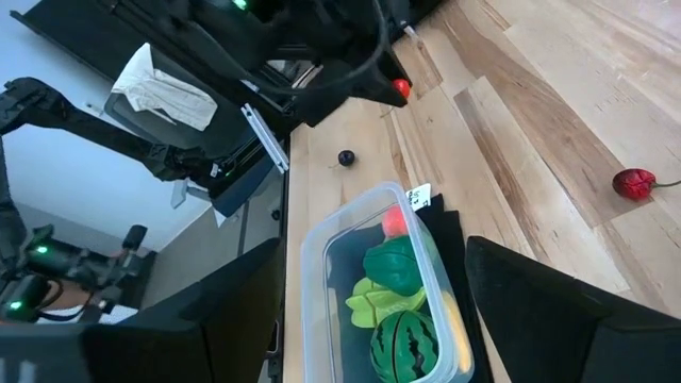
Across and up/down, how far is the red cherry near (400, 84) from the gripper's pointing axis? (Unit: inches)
The in-plane displacement from the gripper axis to the red cherry near (400, 84) amounts to 1.6 inches right and 1.4 inches up.

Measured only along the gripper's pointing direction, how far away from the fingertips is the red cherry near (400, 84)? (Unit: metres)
0.264 metres more.

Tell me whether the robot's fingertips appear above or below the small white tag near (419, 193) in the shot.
The robot's fingertips appear below the small white tag near (419, 193) in the shot.

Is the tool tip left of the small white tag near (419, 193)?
yep

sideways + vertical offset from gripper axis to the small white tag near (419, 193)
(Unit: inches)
It's 2.7 inches right and 3.2 inches down in the gripper's frame.

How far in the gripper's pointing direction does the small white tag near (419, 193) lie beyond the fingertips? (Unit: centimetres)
About 26.8 centimetres, forward only.

